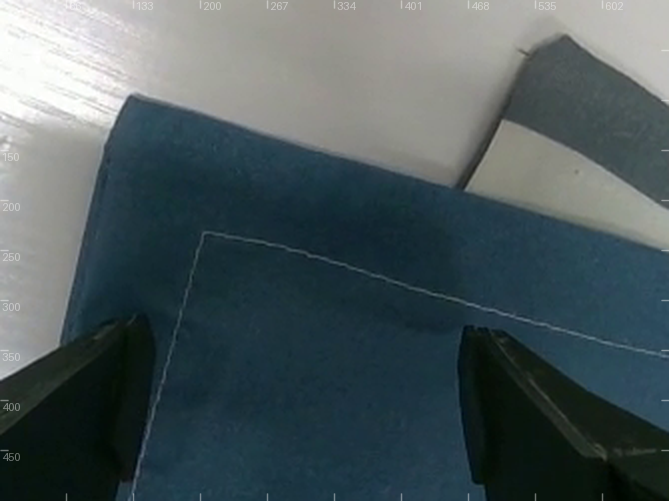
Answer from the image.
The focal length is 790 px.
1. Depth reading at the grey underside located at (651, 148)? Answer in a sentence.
It's roughly 0.160 m from the lens.
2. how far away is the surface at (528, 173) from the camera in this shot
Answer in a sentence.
The camera is 0.157 m from the surface at (528, 173).
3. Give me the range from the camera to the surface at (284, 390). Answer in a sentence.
It's 0.158 m away.
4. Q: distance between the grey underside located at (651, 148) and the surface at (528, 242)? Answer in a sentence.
It comes to 0.032 m.
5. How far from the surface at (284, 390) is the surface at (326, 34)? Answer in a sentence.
It's about 0.070 m.
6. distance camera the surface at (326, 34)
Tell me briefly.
Roughly 0.144 m from the viewpoint.
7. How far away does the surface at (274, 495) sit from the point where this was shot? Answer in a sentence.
The camera is 0.163 m from the surface at (274, 495).
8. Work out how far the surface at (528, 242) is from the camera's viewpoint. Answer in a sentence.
The depth is 0.160 m.
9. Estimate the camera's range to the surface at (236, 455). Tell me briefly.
About 0.160 m from the camera.
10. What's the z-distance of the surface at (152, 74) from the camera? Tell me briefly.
0.140 m from the camera.
